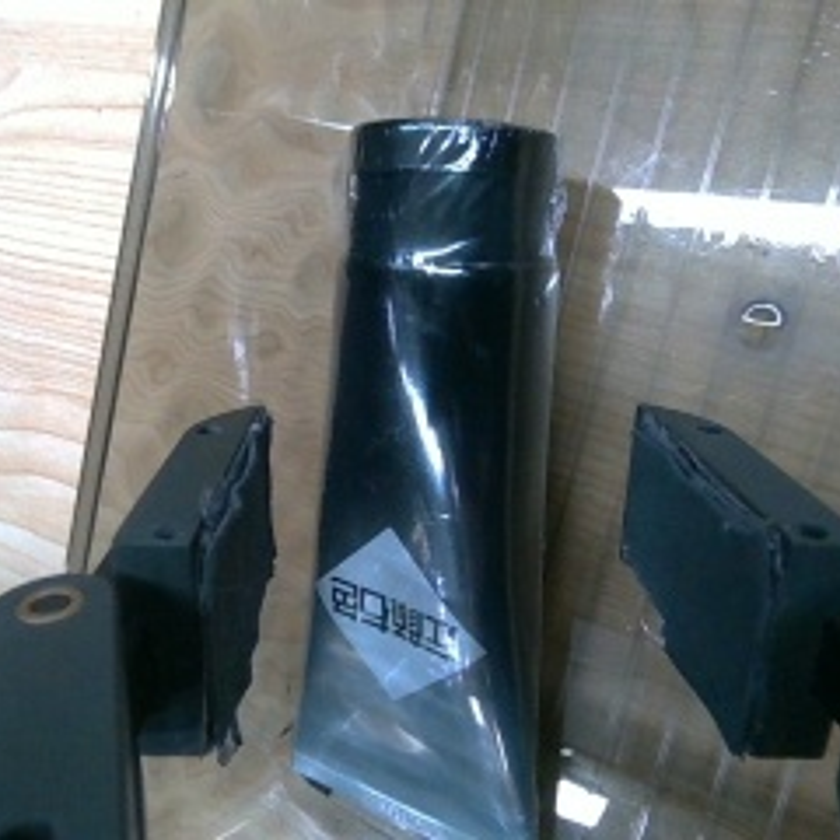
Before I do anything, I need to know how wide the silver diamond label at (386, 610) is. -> 2.8cm.
